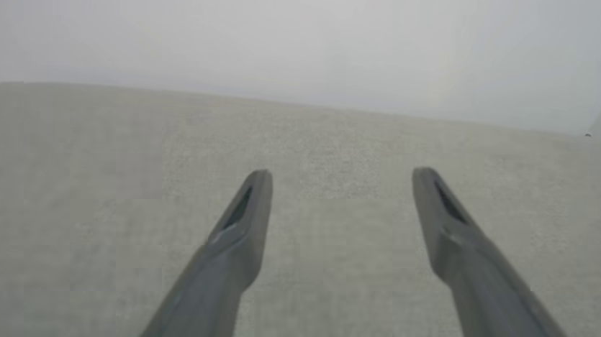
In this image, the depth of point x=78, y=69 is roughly 510 mm.
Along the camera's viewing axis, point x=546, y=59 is 556 mm out.
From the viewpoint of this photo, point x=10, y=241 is 221 mm away.
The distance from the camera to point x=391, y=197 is 271 mm.
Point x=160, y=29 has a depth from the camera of 483 mm.
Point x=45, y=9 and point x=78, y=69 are 84 mm apart.
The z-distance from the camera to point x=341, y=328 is 191 mm.
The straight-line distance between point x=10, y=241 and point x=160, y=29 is 351 mm.
